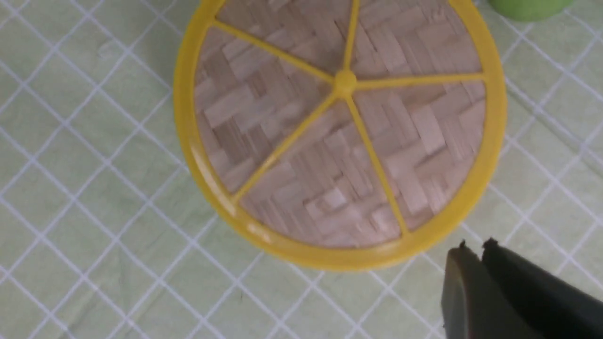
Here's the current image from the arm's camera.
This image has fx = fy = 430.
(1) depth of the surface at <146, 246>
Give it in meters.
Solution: About 0.358 m.
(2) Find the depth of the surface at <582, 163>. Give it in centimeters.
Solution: About 37.0 cm.
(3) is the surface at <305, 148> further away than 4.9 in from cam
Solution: Yes.
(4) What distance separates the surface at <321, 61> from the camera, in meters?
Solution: About 0.283 m.
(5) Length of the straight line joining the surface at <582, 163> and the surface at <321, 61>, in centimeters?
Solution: About 25.2 cm.
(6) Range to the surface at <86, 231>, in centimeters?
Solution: About 35.8 cm.
